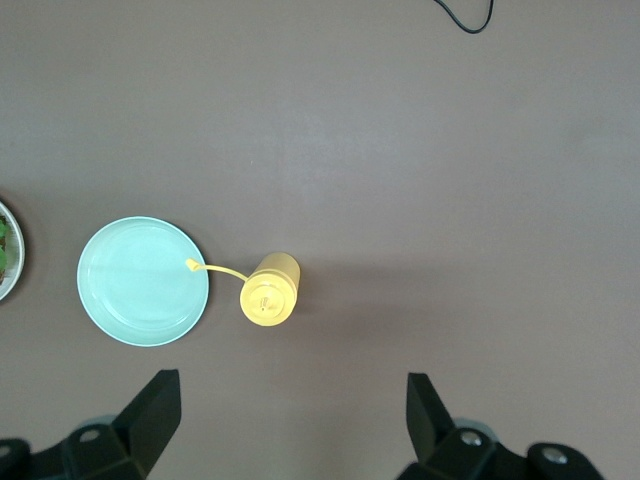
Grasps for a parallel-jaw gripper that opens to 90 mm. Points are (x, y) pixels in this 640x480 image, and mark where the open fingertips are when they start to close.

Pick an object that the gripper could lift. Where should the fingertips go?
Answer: [[256, 327], [258, 260]]

